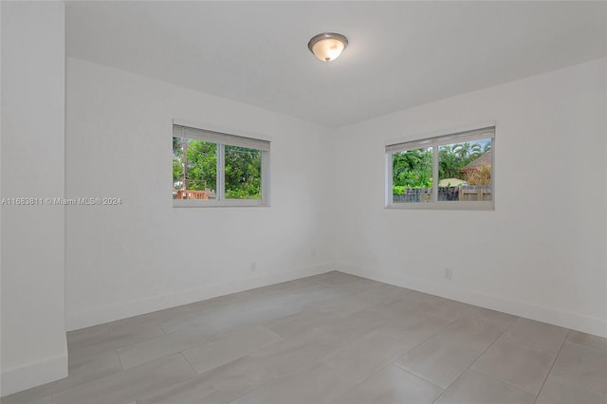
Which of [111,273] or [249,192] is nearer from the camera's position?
[111,273]

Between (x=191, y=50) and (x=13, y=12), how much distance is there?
109 cm

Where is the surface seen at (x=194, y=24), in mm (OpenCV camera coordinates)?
(-792, -1297, 2150)

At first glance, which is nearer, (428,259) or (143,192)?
(143,192)

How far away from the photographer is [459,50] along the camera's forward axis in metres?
2.48

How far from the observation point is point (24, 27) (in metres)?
1.80

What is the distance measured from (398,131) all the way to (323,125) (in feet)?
4.24

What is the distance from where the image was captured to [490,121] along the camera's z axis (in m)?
3.20

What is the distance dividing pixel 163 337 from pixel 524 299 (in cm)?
345

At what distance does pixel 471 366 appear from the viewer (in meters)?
2.05

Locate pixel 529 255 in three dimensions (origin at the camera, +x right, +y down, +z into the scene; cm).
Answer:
(227, 54, 296)

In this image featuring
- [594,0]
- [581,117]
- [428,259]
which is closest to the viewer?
[594,0]

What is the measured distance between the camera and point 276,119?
4207 mm

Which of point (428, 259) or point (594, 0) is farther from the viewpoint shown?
point (428, 259)

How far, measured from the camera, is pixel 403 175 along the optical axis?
13.8 feet

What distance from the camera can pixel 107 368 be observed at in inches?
79.0

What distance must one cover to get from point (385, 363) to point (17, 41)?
315 centimetres

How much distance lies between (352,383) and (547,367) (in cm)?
140

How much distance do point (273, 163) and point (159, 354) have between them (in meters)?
2.69

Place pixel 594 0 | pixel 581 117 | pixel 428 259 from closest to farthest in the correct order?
pixel 594 0 → pixel 581 117 → pixel 428 259

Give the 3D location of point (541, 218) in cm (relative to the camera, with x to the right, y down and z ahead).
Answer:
(233, 16, 289)

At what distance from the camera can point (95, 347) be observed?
2297 mm

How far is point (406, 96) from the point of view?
11.5 feet
